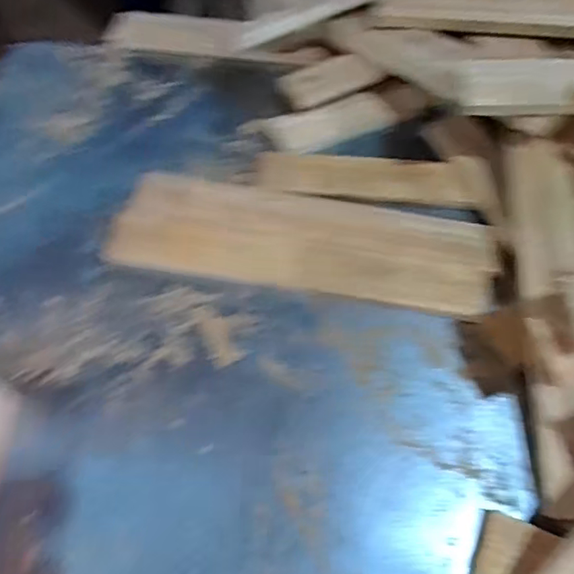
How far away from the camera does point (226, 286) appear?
0.685 meters

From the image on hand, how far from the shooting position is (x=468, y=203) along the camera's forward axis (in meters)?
0.741

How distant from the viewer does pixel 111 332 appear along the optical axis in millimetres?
663

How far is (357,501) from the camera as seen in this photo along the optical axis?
1.872ft

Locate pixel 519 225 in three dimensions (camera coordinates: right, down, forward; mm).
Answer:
(289, -76, 654)

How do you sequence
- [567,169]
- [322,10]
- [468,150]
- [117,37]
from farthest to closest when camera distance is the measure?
1. [117,37]
2. [322,10]
3. [468,150]
4. [567,169]

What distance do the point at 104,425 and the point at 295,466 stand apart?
0.224 metres

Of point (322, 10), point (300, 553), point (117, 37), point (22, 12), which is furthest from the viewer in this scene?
point (22, 12)

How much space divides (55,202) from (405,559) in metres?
0.662

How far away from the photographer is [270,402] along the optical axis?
0.622 metres

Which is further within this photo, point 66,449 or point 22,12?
point 22,12

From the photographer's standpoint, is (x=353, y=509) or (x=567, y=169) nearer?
(x=353, y=509)

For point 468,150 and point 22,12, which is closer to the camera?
point 468,150

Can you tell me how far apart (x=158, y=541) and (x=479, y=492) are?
34.7 centimetres

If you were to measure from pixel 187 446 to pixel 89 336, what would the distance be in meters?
0.189

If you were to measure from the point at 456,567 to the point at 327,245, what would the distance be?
0.385 metres

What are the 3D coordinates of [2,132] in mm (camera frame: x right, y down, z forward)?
(-450, -243, 832)

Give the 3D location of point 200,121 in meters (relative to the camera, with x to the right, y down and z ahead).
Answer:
(-0.136, -0.262, 0.831)

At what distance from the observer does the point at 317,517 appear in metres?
0.565

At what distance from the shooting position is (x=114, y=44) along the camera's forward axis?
0.890 meters

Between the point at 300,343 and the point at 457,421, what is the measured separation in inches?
8.06

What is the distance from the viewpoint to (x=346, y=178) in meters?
0.763

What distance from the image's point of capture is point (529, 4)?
774mm
